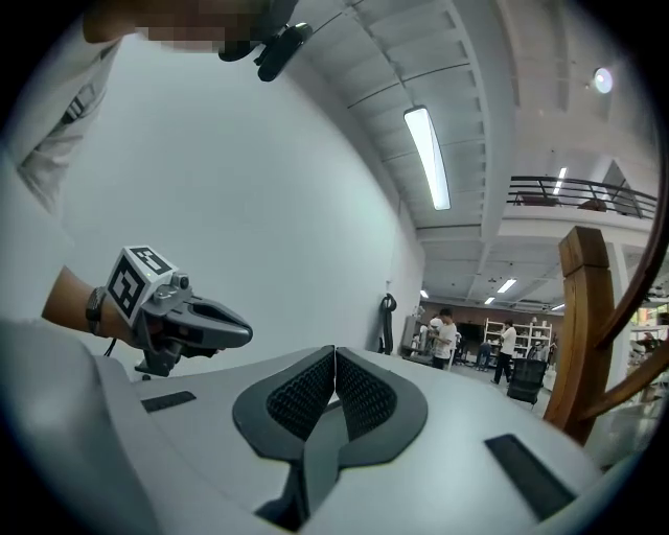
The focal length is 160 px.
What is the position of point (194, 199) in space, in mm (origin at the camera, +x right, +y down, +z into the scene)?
(-539, -266, 456)

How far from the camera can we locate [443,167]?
1.127 m

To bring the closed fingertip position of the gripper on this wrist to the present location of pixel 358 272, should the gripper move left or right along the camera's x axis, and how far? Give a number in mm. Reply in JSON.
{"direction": "right", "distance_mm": 189}

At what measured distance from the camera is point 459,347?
4361 millimetres

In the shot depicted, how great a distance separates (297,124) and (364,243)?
1.013m

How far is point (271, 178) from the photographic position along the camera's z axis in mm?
690

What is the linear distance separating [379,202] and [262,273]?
1385 millimetres

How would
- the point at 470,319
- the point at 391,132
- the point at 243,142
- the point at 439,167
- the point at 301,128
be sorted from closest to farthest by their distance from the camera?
1. the point at 243,142
2. the point at 301,128
3. the point at 439,167
4. the point at 391,132
5. the point at 470,319

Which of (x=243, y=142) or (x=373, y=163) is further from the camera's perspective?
(x=373, y=163)

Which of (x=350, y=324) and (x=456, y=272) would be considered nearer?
(x=350, y=324)

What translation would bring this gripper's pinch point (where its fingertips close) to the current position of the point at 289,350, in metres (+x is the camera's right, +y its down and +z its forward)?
(-0.255, 0.406, 0.701)

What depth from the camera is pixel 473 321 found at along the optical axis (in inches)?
167.31

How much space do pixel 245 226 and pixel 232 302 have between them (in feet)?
1.089

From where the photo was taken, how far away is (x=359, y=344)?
1.362 metres

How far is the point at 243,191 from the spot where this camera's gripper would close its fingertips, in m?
0.747

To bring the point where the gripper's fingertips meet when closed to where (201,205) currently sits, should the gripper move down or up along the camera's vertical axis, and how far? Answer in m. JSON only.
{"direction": "up", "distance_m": 0.298}

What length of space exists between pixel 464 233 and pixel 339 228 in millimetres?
2473

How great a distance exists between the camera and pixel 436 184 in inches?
52.55

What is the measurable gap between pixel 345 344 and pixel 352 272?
58.6 cm

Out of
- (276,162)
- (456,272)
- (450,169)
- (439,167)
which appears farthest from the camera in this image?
(456,272)

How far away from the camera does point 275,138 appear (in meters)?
0.675

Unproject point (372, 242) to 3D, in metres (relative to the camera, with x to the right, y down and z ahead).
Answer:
(0.346, -0.242, 1.456)

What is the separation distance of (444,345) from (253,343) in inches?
114.45

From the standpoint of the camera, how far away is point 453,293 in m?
4.943

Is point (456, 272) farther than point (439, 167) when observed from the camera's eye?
Yes

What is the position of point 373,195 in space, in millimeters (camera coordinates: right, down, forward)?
(374, -722, 1465)

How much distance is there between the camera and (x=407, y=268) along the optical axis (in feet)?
7.682
